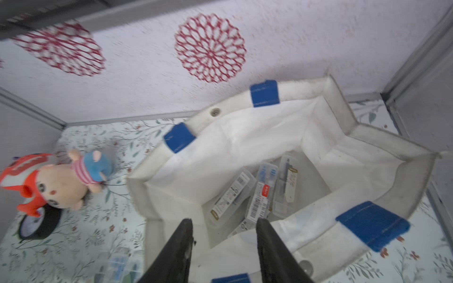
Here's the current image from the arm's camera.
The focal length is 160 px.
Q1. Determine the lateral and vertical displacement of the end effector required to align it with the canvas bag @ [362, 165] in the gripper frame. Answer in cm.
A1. right: 18.2 cm / down: 3.6 cm

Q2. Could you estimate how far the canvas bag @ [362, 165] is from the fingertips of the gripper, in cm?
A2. 21.7 cm

